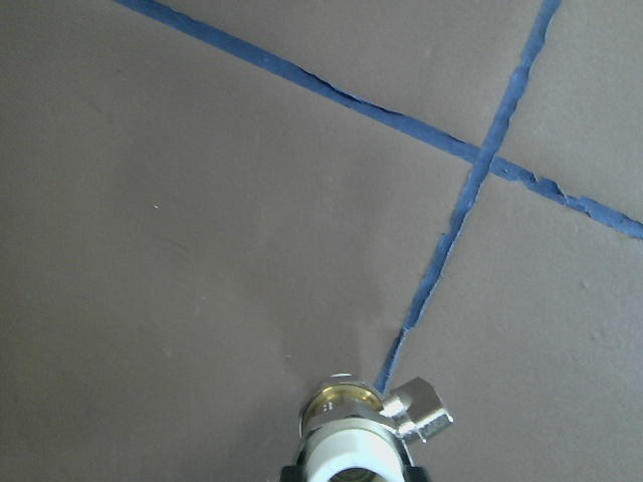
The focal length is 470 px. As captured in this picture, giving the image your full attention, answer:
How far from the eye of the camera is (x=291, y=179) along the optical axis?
26.1 cm

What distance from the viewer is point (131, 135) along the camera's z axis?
0.260 m

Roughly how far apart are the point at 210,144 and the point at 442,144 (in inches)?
5.13

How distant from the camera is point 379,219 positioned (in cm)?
26.2

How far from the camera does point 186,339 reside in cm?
25.8

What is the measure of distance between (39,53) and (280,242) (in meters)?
0.171

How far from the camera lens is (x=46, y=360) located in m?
0.256

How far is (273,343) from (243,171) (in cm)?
9.8

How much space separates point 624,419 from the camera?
263 millimetres

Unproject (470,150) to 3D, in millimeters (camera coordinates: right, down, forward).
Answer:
(84, -53, 264)

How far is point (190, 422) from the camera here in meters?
0.257

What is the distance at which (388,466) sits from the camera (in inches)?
6.11

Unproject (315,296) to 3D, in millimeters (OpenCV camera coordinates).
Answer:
(-3, 30, 260)

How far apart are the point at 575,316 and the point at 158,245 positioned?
0.778 feet

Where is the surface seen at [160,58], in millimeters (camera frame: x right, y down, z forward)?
(-90, -104, 261)

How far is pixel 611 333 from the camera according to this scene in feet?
0.866

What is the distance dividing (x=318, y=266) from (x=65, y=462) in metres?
0.175

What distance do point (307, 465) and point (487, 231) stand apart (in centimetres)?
16.5
